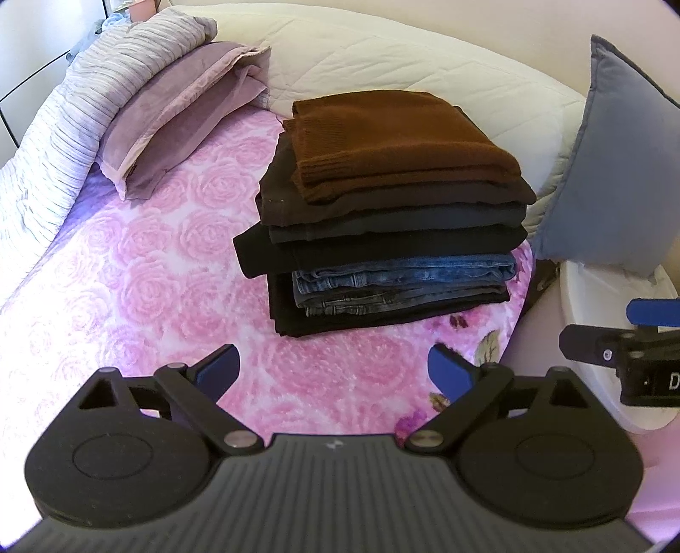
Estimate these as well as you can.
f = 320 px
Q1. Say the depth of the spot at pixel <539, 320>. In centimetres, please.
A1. about 59.0 cm

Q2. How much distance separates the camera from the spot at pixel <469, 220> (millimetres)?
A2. about 351 mm

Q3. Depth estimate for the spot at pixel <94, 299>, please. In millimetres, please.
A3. about 459 mm

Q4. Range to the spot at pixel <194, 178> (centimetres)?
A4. about 61.8 cm

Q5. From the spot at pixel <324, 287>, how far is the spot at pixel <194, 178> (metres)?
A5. about 0.431 m

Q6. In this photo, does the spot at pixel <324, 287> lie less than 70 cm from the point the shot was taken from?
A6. yes

